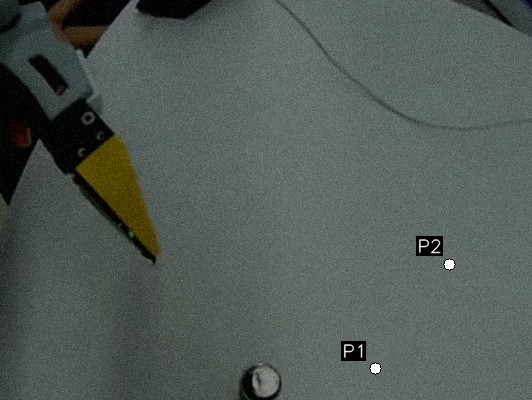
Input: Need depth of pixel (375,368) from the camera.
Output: 16.7 cm.
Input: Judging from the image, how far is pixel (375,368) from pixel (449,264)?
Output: 8.9 cm.
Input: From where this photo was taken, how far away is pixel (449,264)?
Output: 20.6 cm.
